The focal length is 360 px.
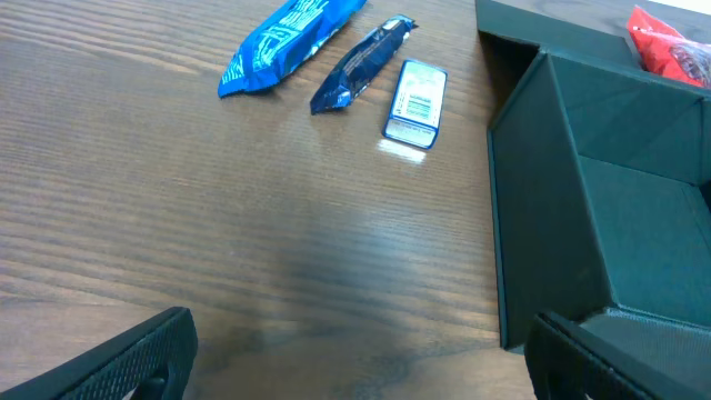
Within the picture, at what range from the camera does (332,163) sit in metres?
0.256

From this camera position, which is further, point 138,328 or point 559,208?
point 559,208

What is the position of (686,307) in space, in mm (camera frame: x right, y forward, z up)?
(218, 238, -71)

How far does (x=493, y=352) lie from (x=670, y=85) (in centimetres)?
22.1

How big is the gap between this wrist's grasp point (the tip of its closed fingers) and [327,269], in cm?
11.8

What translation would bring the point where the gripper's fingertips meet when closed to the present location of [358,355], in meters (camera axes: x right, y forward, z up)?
(0.001, 0.094, -0.048)

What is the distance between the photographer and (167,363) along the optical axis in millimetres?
83

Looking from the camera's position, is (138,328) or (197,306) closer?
(138,328)

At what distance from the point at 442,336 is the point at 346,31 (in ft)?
0.944

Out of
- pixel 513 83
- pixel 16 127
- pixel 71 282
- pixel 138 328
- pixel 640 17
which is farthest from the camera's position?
pixel 640 17

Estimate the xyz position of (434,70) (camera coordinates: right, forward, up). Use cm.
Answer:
(6.4, 30.1, 10.8)

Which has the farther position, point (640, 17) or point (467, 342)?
point (640, 17)

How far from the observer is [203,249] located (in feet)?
0.672

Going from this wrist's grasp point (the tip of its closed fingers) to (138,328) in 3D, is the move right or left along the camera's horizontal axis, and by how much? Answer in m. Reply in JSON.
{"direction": "left", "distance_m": 0.047}

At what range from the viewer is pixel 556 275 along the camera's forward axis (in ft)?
0.576

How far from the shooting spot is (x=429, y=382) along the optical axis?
7.40 inches

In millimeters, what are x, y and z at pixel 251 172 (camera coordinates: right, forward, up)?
(-71, 240, 18)

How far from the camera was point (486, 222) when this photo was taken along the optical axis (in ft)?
0.829

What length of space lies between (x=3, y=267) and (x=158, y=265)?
0.072 metres

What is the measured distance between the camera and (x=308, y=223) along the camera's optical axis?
0.742ft

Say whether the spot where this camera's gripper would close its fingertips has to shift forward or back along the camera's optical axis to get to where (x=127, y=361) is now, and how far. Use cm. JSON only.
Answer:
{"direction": "back", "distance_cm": 2.5}

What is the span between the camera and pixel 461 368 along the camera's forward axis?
19.5cm

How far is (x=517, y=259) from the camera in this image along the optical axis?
0.214m

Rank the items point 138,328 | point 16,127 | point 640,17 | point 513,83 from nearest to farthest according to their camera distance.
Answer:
point 138,328 < point 16,127 < point 513,83 < point 640,17

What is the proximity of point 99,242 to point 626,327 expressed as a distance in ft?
0.850

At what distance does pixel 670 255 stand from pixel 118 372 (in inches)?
13.22

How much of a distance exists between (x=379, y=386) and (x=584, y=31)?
0.486 m
